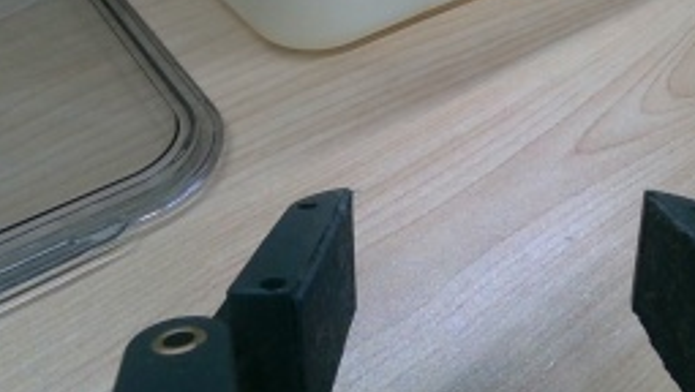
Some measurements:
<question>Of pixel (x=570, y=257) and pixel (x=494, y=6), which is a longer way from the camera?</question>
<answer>I think pixel (x=494, y=6).</answer>
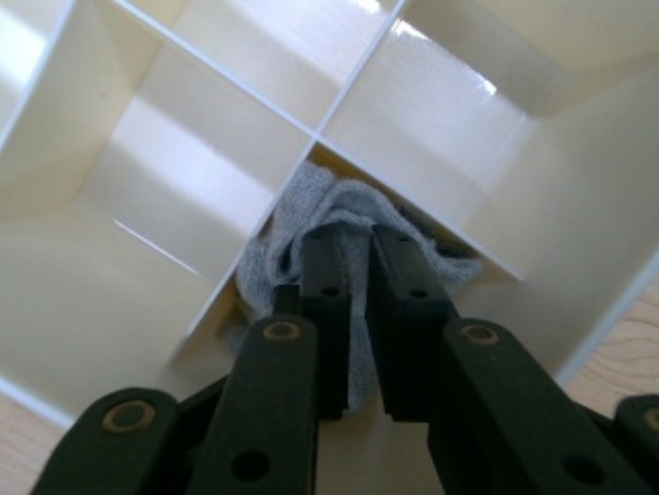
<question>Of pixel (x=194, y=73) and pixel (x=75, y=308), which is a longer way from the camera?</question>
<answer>I think pixel (x=194, y=73).</answer>
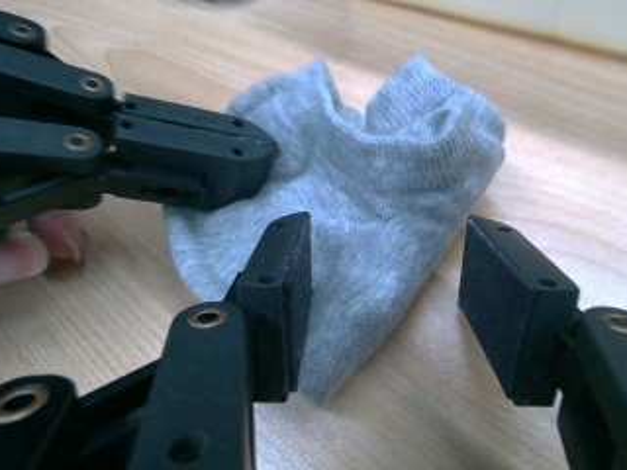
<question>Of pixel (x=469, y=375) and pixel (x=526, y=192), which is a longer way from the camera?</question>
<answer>I think pixel (x=526, y=192).</answer>
